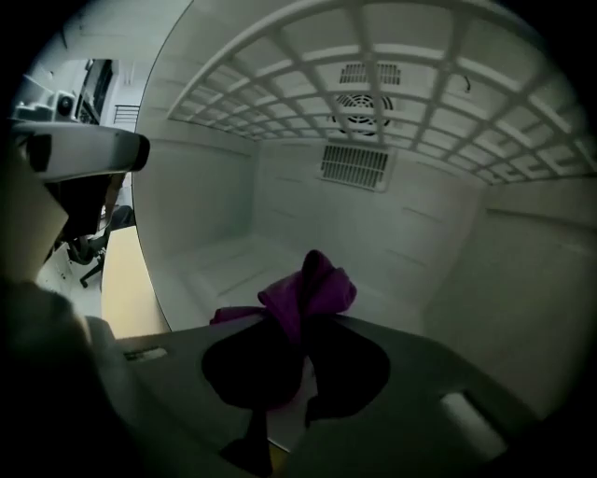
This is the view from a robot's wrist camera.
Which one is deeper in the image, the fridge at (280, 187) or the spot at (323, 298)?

The fridge at (280, 187) sits farther back.

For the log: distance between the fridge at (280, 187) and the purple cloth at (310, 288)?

0.196 m

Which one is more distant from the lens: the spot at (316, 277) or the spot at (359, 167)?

The spot at (359, 167) is further away.

